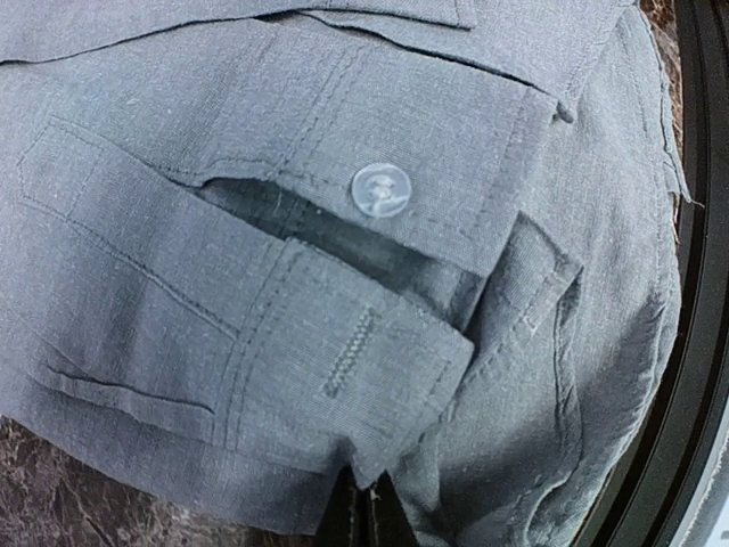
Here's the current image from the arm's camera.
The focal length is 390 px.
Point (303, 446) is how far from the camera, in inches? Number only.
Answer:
3.3
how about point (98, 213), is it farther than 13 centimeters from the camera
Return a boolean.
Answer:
false
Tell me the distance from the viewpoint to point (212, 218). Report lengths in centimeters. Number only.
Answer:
9.2
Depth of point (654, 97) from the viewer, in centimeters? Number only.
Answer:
11.5
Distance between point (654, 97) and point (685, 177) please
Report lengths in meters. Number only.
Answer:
0.035
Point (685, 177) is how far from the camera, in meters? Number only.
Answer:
0.116
